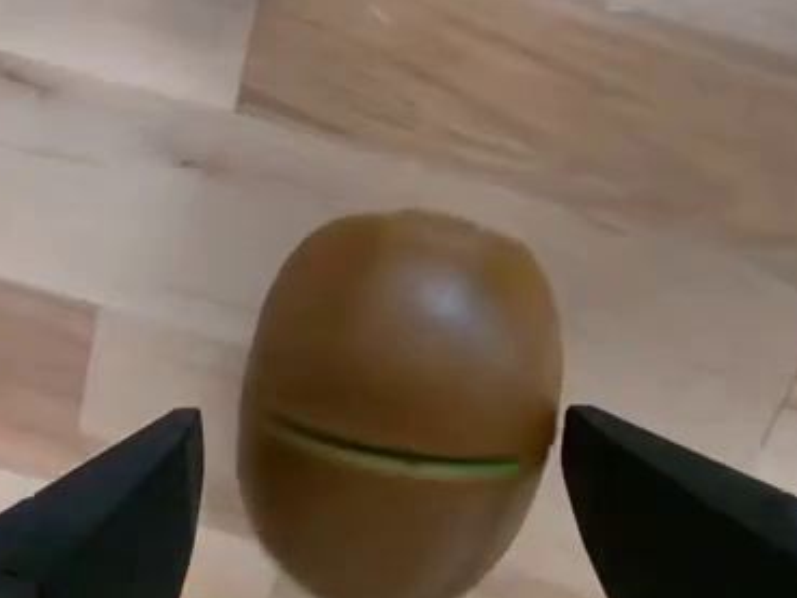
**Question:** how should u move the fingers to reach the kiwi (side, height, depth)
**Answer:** right: 0.000 metres / up: 0.010 metres / back: 0.009 metres

